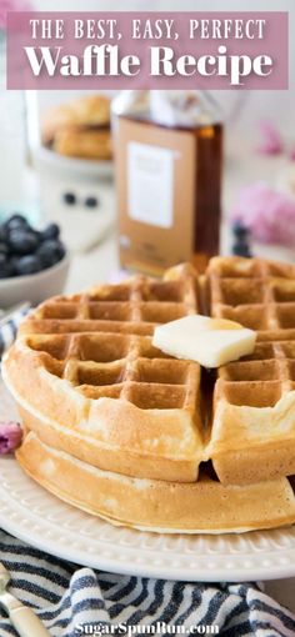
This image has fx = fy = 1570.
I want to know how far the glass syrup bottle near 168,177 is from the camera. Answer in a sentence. The range from the camera to the glass syrup bottle near 168,177 is 0.881 meters.
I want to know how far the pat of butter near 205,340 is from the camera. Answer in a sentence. The range from the camera to the pat of butter near 205,340 is 0.676 meters.
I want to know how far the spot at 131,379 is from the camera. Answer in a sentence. The range from the camera to the spot at 131,379 is 0.660 meters.
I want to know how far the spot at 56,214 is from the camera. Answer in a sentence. The range from the camera to the spot at 56,214 is 1.004 meters.
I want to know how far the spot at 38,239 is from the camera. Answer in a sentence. The range from the camera to the spot at 38,239 is 0.844 meters.
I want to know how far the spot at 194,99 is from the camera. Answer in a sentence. The range from the camera to the spot at 194,99 is 0.867 meters.
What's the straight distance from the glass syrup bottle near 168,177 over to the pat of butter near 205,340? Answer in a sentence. The distance of the glass syrup bottle near 168,177 from the pat of butter near 205,340 is about 0.223 meters.
